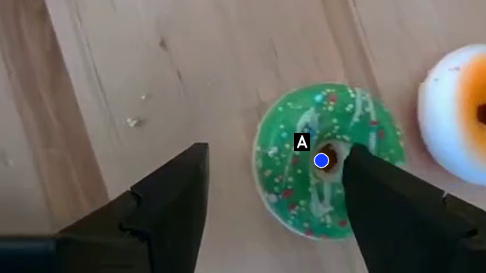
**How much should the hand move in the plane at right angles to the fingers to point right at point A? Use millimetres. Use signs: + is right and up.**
[10, 4]

